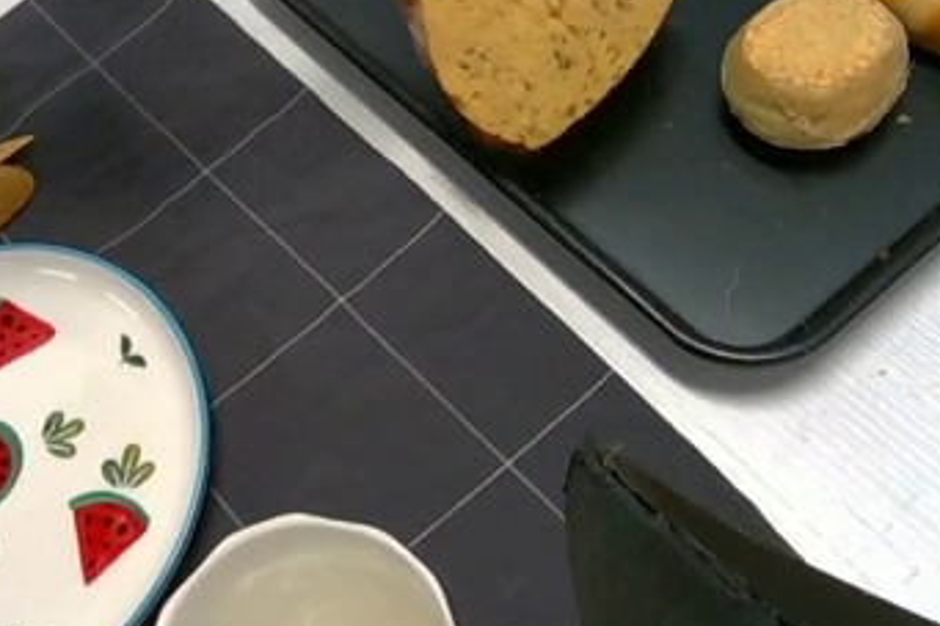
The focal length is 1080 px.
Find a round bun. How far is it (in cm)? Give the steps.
Position in the image: (820, 59)
Opposite edges: (752, 132), (881, 3)
Size in the image = √((881 - 752)² + (132 - 3)²) = 182 px
Physical size ≈ 6.5 cm
Distance = focal length × physical size / size in the image = 1080 × 6.5 / 182 = 38.6 cm
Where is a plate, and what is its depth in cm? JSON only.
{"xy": [34, 354], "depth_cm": 45.9}
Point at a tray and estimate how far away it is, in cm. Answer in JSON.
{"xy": [751, 249], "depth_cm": 41.0}
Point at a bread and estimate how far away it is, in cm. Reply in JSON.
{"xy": [530, 17], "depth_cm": 40.8}
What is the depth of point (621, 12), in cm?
41.0
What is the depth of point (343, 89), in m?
0.491
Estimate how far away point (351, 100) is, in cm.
48.8
